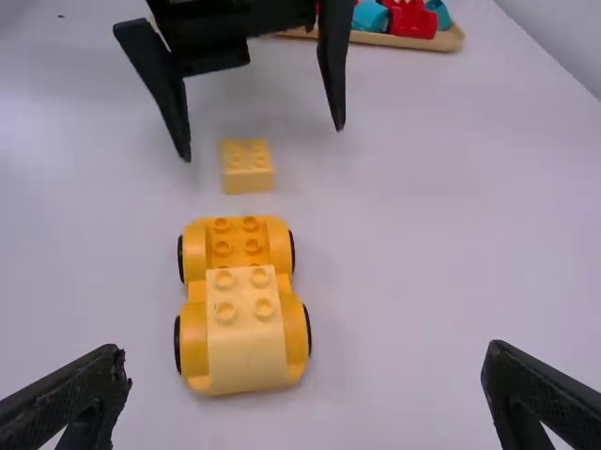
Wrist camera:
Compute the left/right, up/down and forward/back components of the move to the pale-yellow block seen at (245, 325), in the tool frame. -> left 24 mm / down 30 mm / forward 50 mm
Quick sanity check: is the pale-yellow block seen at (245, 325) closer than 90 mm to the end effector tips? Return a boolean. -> true
